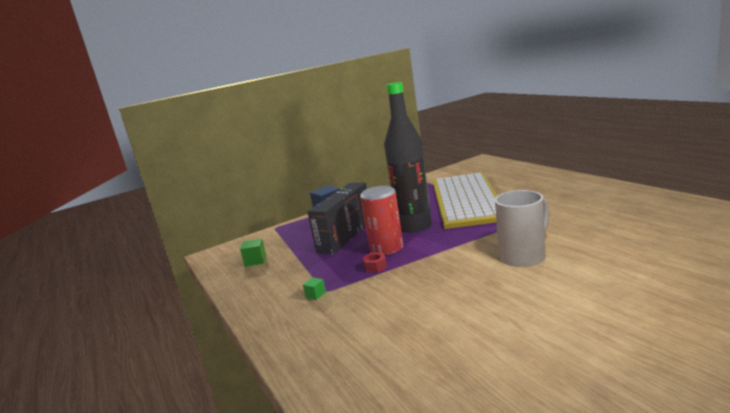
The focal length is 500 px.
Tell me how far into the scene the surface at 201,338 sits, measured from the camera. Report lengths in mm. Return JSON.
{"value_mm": 1533}
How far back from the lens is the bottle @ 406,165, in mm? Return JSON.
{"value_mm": 994}
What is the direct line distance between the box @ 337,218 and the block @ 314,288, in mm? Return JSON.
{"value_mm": 208}
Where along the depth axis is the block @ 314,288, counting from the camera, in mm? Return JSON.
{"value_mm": 843}
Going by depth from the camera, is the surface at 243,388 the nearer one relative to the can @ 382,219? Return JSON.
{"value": false}
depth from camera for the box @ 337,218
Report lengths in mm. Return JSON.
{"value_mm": 1016}
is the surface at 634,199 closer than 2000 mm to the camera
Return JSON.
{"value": true}
